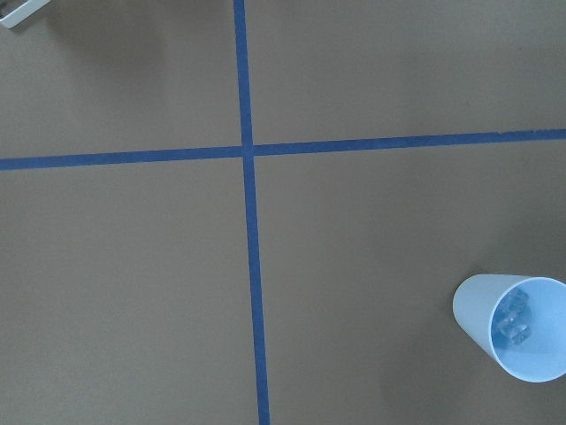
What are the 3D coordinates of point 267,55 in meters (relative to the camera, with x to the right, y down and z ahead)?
(-0.014, -0.144, 0.371)

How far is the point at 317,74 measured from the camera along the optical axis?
373 mm

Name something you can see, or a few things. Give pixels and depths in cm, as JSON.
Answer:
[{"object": "cup", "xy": [510, 341], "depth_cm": 35.8}]

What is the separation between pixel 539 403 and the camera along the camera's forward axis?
387mm

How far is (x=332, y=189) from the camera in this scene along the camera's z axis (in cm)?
37.6

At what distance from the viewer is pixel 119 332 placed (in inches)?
14.58

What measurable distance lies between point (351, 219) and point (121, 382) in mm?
255

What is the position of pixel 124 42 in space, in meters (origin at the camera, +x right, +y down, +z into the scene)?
(-0.142, -0.153, 0.366)

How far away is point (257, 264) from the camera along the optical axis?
37.4 cm

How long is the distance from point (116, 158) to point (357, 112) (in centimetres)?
22.1

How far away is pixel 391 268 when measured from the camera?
0.379 metres

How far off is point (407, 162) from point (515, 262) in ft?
0.454

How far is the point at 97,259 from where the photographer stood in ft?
1.209

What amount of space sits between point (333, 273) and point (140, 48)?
0.267m

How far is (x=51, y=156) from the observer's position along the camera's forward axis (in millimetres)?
365
